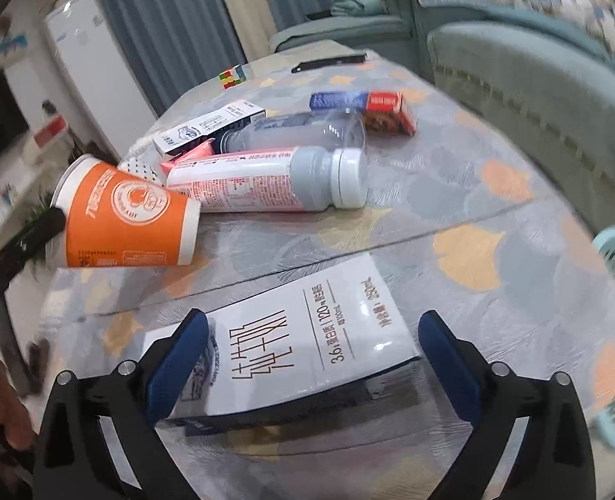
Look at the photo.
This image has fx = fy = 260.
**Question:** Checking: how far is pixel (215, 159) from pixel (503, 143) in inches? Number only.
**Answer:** 10.2

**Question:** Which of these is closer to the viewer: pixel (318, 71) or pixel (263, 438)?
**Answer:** pixel (263, 438)

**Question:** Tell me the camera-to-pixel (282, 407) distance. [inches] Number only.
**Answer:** 3.4

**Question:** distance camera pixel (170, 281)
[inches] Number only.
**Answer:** 7.6

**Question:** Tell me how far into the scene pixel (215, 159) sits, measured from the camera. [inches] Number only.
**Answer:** 7.4

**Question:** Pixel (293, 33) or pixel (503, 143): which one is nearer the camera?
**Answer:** pixel (503, 143)

